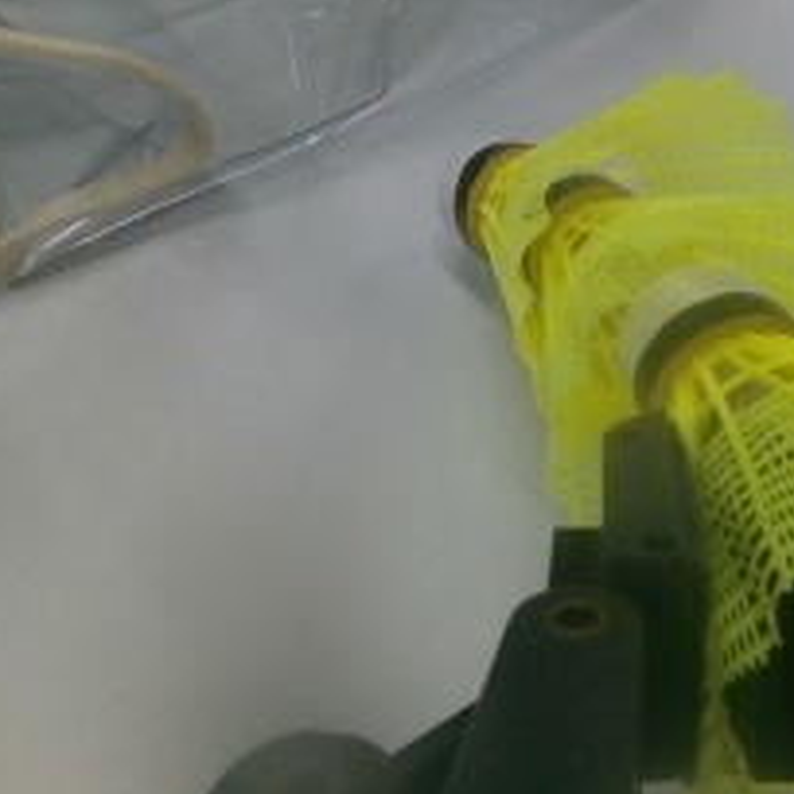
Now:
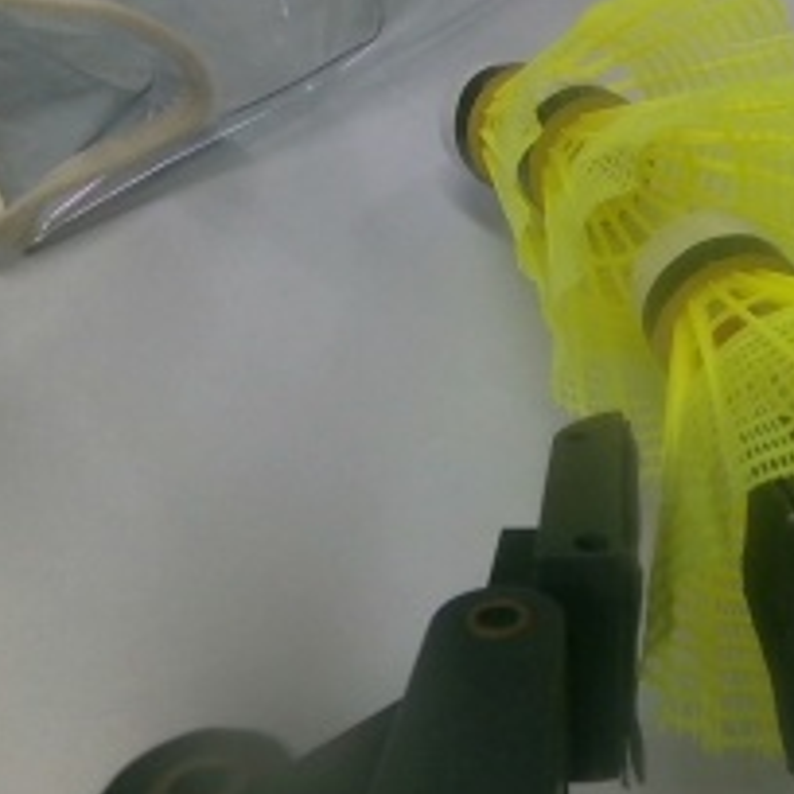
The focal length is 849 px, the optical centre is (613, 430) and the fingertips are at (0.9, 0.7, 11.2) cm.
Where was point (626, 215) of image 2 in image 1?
[625, 307]
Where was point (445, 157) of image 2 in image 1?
[441, 224]
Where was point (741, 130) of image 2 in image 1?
[743, 232]
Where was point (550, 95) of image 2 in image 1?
[556, 181]
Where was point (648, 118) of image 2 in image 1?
[656, 222]
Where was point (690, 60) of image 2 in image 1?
[693, 158]
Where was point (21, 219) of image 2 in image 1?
[9, 253]
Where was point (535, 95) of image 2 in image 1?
[541, 181]
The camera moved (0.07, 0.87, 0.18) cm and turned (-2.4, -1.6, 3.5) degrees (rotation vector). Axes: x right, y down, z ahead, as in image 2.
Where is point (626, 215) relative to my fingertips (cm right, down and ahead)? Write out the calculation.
Match in image 1: (625, 307)
Lens distortion: small
Without the rotation = (625, 307) rotated by (2.4, 1.6, -3.5) degrees = (640, 269)
Disparity in y = 269 - 215 = 54 px
Pixels from centre = 269 - 430 = -161 px
Depth = (focal length * move down - pixels from centre * move ahead) / disparity = (849 * 0.87 - (-161) * 0.18) / 54 = (738.63 - (-28.98)) / 54 = 767.61 / 54 = 14.2 cm
Right of the camera = (x - centre x) * depth / focal length = (626 - 613) * 14.2 / 849 = 0.2 cm
Down from the camera = (y - centre y) * depth / focal length = (215 - 430) * 14.2 / 849 = -3.6 cm
Offset = (right, down, depth) - fingertips = (0.2, -3.6, 14.2) - (0.9, 0.7, 11.2) = (-0.7, -4.3, 3.0) cm
Would the fingertips close on that exact spot? no
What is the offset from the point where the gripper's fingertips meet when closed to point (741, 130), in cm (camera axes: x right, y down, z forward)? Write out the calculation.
Match in image 1: (743, 232)
Lens distortion: small
Without the rotation = (743, 232) rotated by (2.4, 1.6, -3.5) degrees = (755, 185)
Disparity in y = 185 - 130 = 55 px
Pixels from centre = 185 - 430 = -245 px
Depth = (focal length * move down - pixels from centre * move ahead) / disparity = (849 * 0.87 - (-245) * 0.18) / 55 = (738.63 - (-44.1)) / 55 = 782.73 / 55 = 14.2 cm
Right of the camera = (x - centre x) * depth / focal length = (741 - 613) * 14.2 / 849 = 2.1 cm
Down from the camera = (y - centre y) * depth / focal length = (130 - 430) * 14.2 / 849 = -5.0 cm
Offset = (right, down, depth) - fingertips = (2.1, -5.0, 14.2) - (0.9, 0.7, 11.2) = (1.2, -5.7, 3.0) cm
Would the fingertips close on that exact spot? no
